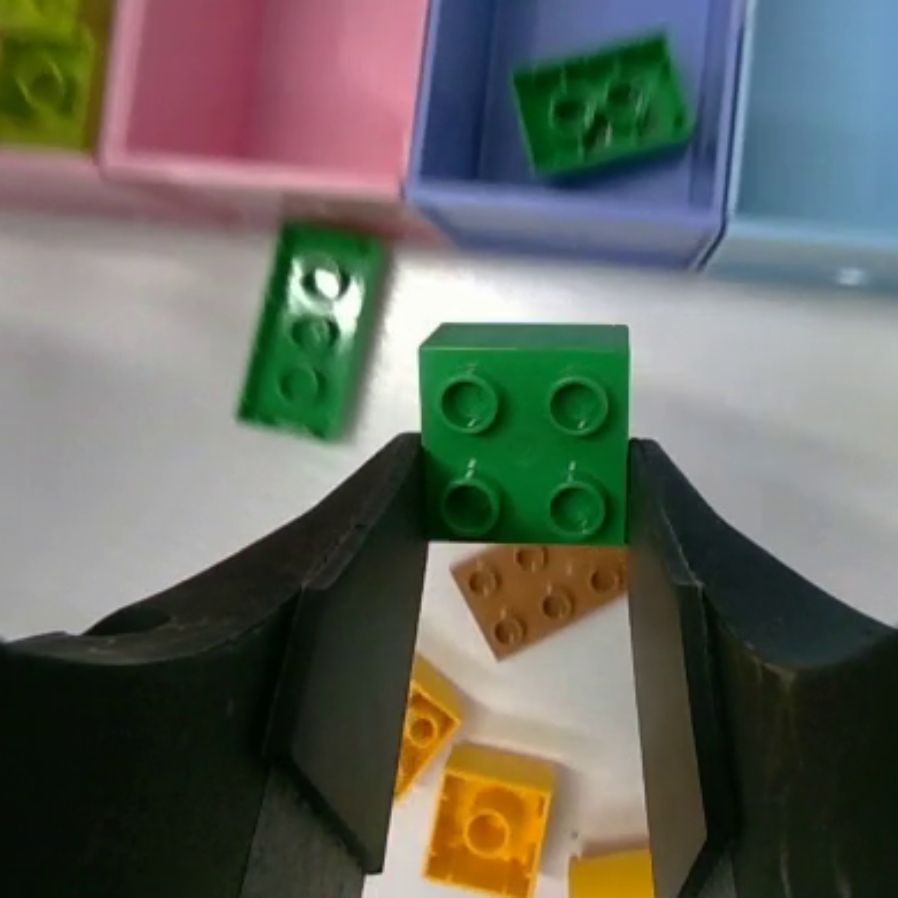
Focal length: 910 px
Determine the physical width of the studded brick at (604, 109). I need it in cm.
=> Roughly 3.2cm.
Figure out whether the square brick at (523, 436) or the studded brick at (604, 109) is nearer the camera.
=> That's the square brick.
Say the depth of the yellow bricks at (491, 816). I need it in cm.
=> It's roughly 25.2cm from the lens.
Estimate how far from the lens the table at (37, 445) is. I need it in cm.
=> I'd say 28.3cm.
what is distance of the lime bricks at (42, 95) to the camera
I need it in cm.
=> About 26.7cm.
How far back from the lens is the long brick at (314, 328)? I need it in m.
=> Depth: 0.273m.
